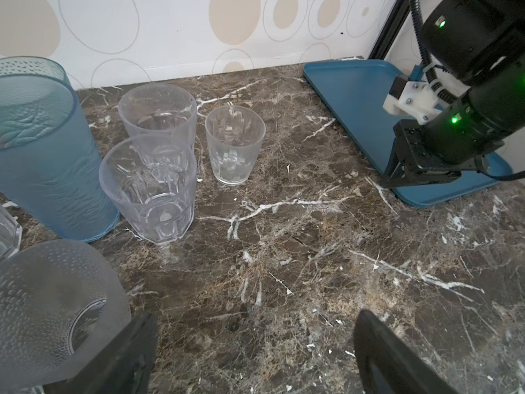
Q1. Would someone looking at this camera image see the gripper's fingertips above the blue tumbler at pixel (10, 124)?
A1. no

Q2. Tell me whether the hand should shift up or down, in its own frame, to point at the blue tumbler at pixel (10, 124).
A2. up

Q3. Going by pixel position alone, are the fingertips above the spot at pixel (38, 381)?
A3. yes

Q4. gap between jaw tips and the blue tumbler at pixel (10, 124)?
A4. around 25.5cm

